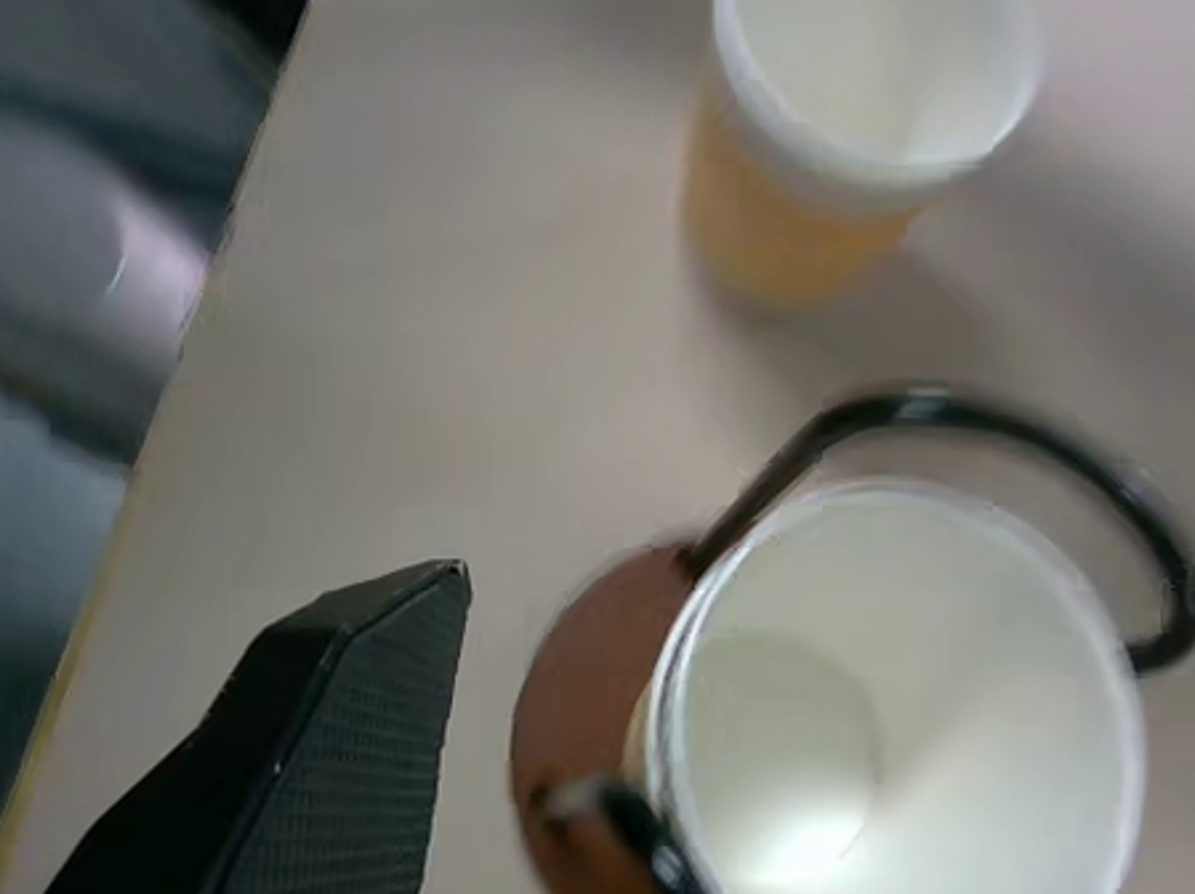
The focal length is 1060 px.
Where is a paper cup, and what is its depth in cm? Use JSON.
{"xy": [876, 62], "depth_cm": 26.1}
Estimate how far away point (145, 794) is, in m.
0.064
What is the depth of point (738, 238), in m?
0.263
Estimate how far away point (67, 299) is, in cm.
38.4
